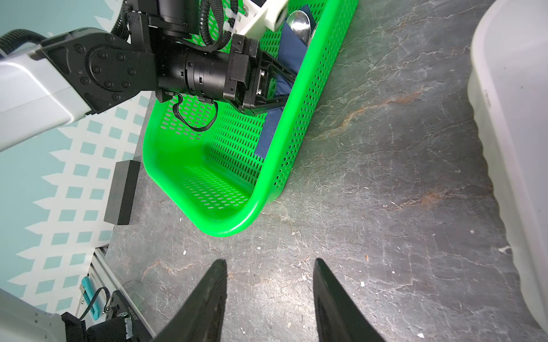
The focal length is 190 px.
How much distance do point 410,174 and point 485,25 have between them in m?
0.12

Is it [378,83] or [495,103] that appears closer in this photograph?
[495,103]

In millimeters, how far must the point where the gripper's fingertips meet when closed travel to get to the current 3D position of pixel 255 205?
90

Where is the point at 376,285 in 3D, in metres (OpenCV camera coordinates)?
(0.106, 0.112, 0.189)

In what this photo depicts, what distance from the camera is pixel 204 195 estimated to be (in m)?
0.25

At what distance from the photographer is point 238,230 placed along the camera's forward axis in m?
0.19

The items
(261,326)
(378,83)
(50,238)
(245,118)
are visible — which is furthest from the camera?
(50,238)

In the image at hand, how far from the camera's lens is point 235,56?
20.1 cm

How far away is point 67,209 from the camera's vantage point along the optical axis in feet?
1.73

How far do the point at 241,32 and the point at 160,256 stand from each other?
41.4 centimetres

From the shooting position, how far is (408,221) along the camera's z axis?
0.607 ft

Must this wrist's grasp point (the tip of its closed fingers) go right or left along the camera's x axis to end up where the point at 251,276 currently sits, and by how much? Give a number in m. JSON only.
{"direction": "left", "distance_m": 0.024}

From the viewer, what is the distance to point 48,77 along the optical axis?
16.2 cm

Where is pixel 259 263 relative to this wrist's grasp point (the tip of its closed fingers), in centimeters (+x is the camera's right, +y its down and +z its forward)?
(-1.2, 7.8, 16.9)

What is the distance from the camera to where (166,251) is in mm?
387

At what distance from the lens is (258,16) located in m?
0.21

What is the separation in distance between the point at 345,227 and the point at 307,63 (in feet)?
0.54

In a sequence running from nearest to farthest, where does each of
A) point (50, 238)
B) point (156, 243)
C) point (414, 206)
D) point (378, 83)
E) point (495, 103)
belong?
point (495, 103) < point (414, 206) < point (378, 83) < point (156, 243) < point (50, 238)

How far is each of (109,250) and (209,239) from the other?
0.41 m

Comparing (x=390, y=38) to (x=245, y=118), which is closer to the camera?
(x=390, y=38)

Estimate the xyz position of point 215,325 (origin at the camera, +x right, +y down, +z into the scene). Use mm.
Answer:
(-22, 62, 78)

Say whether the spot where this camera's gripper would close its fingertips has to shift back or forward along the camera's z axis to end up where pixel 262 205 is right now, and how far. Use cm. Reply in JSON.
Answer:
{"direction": "forward", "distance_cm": 9.1}

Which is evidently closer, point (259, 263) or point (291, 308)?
point (291, 308)

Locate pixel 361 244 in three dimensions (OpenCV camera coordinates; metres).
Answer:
(0.097, 0.080, 0.203)

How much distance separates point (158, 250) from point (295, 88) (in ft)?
1.37

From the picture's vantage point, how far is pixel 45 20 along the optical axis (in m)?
0.45

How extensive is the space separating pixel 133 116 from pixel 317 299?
73.7 cm
